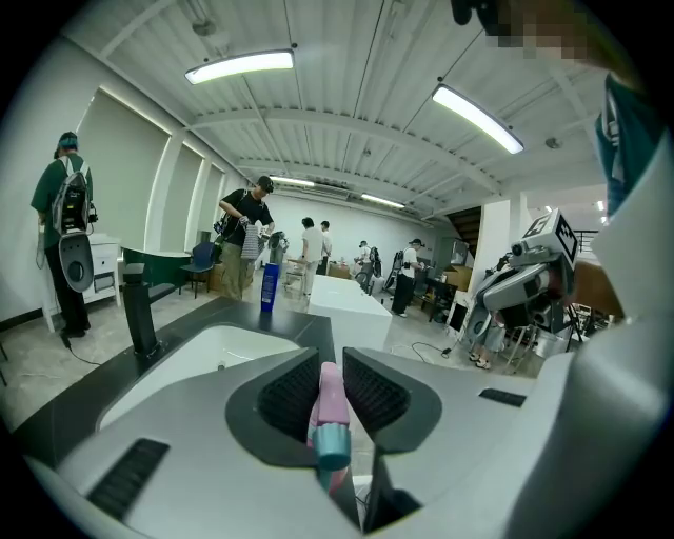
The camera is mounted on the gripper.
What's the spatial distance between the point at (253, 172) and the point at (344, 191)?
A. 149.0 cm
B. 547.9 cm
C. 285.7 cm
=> C
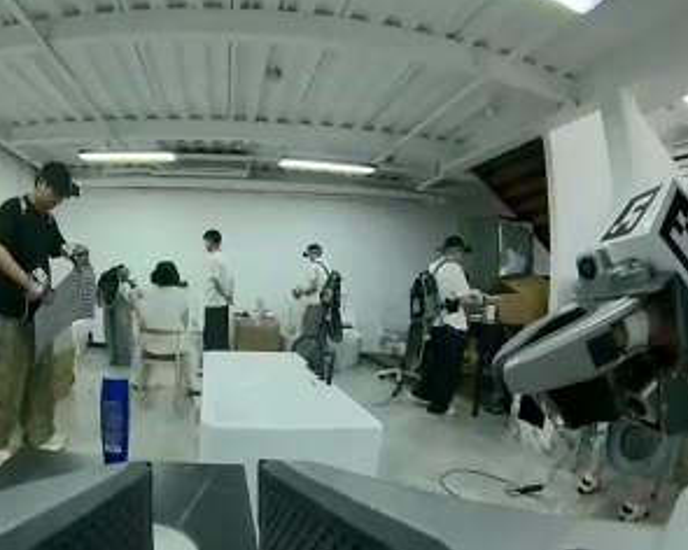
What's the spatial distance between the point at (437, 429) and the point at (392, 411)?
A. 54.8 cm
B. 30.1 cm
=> A
